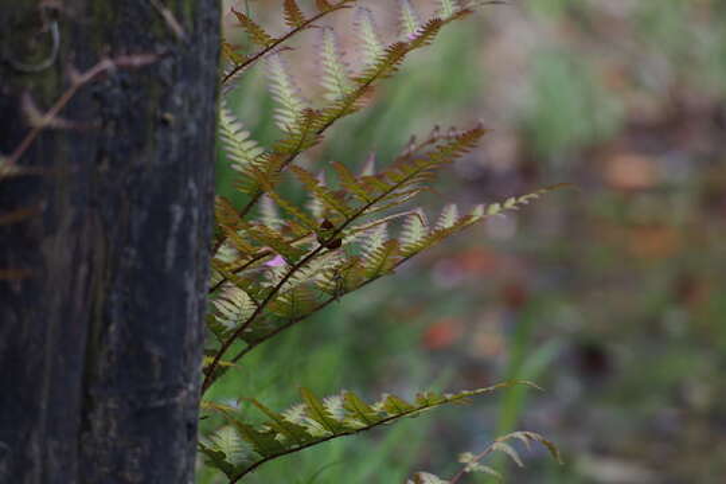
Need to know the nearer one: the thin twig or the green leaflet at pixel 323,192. The thin twig
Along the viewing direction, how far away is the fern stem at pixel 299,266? 0.983 m
